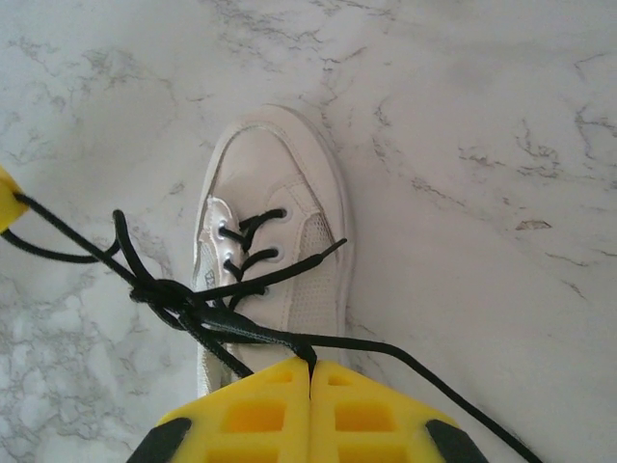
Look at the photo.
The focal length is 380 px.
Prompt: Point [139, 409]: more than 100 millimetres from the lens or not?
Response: Yes.

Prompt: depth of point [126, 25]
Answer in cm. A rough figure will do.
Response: Around 34 centimetres.

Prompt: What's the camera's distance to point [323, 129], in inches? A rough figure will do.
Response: Around 9 inches.

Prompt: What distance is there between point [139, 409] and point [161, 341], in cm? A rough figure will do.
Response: Around 4 centimetres.

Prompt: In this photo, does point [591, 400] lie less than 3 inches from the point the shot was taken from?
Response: No.

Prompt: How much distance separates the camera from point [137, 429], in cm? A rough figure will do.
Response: Around 24 centimetres.

